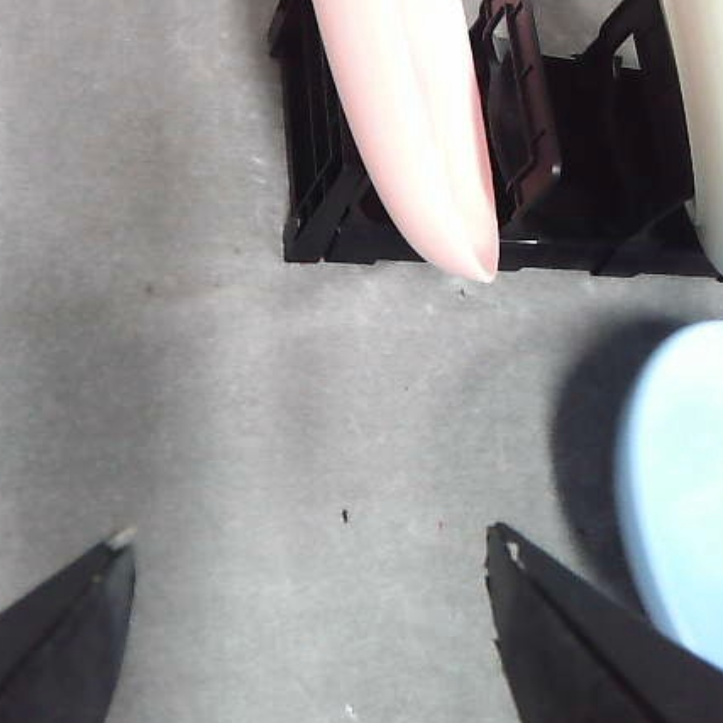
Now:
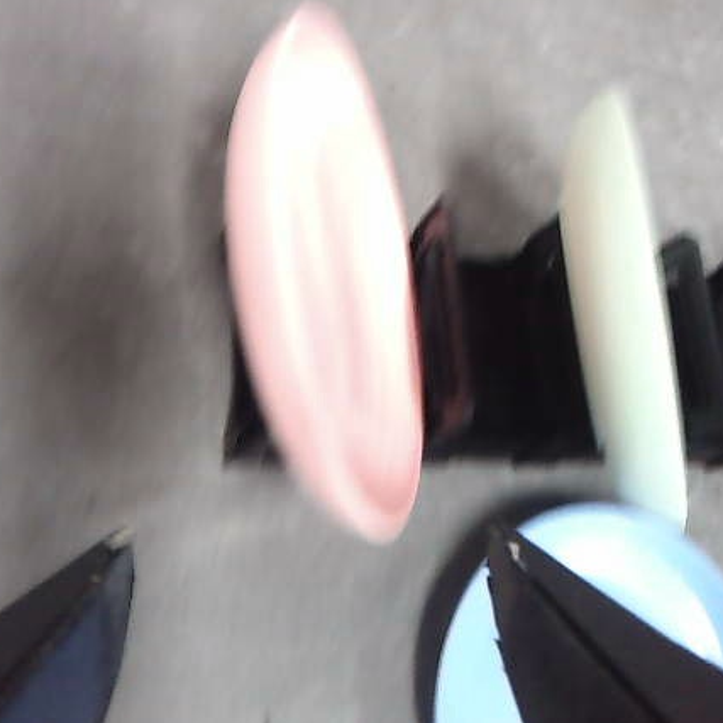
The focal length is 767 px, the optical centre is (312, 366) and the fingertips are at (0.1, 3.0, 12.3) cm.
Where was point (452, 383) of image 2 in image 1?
[533, 149]
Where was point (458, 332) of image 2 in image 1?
[538, 94]
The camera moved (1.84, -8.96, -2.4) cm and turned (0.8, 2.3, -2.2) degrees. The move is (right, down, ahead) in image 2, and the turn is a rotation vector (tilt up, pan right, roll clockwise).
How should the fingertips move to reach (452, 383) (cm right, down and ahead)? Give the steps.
In image 1: (533, 149)
Lens distortion: small
Without the rotation = (533, 149) rotated by (-0.8, -2.3, 2.2) degrees = (507, 171)
Disparity in y = 171 − 383 = -212 px
Pixels from centre = 171 − 366 = -195 px
Depth = (focal length × move down − pixels from centre × move ahead) ÷ disparity = (767 × (-8.96) − (-195) × (-2.4)) ÷ (-212) = (-6872.32 − 468) ÷ (-212) = -7340.32 ÷ (-212) = 34.6 cm
Right of the camera = (x − centre x) × depth ÷ focal length = (452 − 312) × 34.6 ÷ 767 = 6.3 cm
Down from the camera = (y − centre y) × depth ÷ focal length = (383 − 366) × 34.6 ÷ 767 = 0.8 cm
Offset = (right, down, depth) − fingertips = (6.3, 0.8, 34.6) − (0.1, 3.0, 12.3) = (6.2, -2.2, 22.3) cm
Between the fingers? no
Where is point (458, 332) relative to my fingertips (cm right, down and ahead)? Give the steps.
In image 1: (538, 94)
Lens distortion: small
Without the rotation = (538, 94) rotated by (-0.8, -2.3, 2.2) degrees = (514, 117)
Disparity in y = 117 − 332 = -215 px
Pixels from centre = 117 − 366 = -249 px
Depth = (focal length × move down − pixels from centre × move ahead) ÷ disparity = (767 × (-8.96) − (-249) × (-2.4)) ÷ (-215) = (-6872.32 − 597.6) ÷ (-215) = -7469.92 ÷ (-215) = 34.7 cm
Right of the camera = (x − centre x) × depth ÷ focal length = (458 − 312) × 34.7 ÷ 767 = 6.6 cm
Down from the camera = (y − centre y) × depth ÷ focal length = (332 − 366) × 34.7 ÷ 767 = -1.5 cm
Offset = (right, down, depth) − fingertips = (6.6, -1.5, 34.7) − (0.1, 3.0, 12.3) = (6.5, -4.5, 22.4) cm
Between the fingers? no
